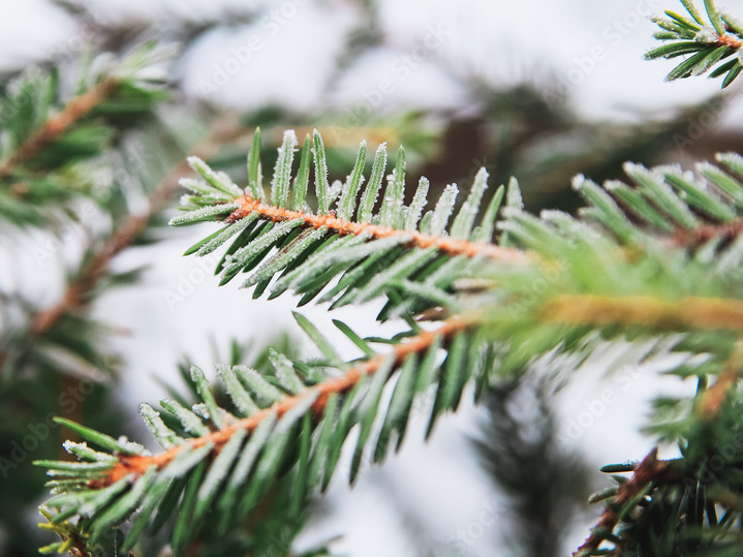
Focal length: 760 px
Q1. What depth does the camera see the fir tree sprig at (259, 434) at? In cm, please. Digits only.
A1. 15.3

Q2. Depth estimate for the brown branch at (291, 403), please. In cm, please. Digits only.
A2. 15.8

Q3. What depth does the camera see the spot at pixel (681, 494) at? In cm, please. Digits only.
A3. 16.0

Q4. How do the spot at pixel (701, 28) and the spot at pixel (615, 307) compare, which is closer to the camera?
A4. spot at pixel (615, 307)

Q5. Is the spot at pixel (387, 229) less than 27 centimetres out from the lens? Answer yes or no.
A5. Yes.

